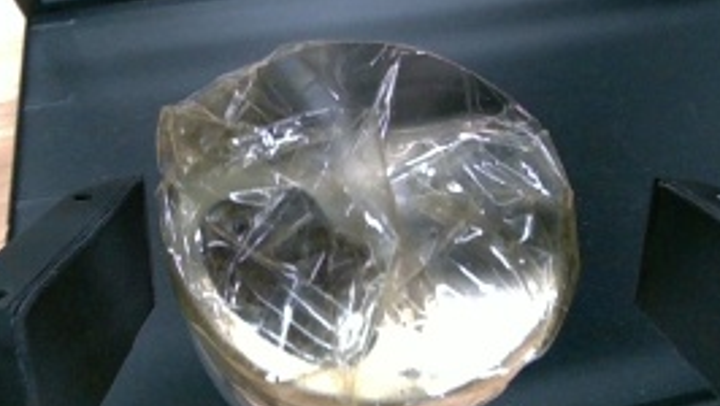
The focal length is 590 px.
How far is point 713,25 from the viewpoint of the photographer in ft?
0.797

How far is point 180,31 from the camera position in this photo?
8.89 inches

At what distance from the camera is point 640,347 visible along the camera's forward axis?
7.17 inches

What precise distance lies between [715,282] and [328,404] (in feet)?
0.187

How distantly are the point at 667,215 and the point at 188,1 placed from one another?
201 millimetres

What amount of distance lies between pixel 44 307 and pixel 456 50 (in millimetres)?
192

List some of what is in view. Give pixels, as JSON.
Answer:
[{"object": "jar", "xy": [364, 250]}]

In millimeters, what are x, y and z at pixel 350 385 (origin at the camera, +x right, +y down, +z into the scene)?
(-1, 24, 79)

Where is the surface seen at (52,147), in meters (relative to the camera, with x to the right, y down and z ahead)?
(-0.107, -0.019, 0.199)

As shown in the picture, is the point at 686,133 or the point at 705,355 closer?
the point at 705,355

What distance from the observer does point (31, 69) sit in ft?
0.700

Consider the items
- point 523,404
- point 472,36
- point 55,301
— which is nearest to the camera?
point 55,301

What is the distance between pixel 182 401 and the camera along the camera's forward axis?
16.6cm

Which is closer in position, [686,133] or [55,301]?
[55,301]

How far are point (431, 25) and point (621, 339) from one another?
13.4 centimetres

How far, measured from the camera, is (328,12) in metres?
0.234

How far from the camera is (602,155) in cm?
21.2

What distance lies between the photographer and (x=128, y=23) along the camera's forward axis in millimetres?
226
